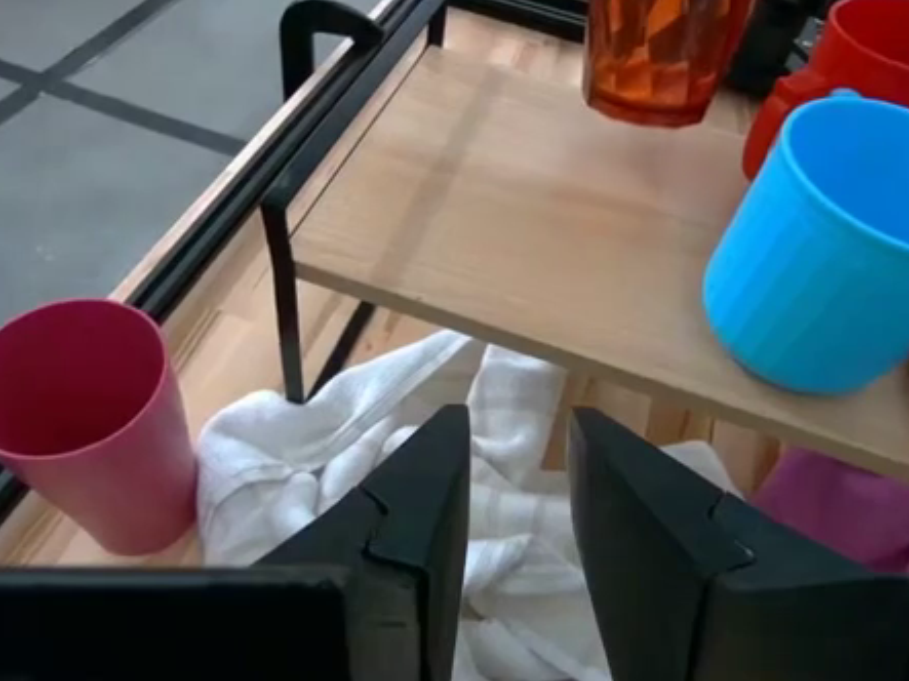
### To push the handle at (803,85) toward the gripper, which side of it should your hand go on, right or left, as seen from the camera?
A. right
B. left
A. right

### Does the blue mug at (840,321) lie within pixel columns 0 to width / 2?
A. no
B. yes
A. no

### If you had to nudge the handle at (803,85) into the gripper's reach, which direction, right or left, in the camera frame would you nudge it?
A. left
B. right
A. left

